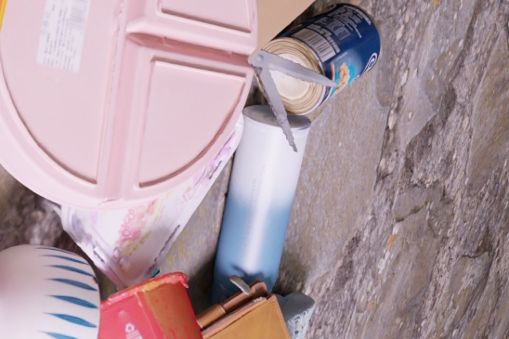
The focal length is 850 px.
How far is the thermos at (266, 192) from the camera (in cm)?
81.8
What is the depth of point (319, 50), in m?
0.758
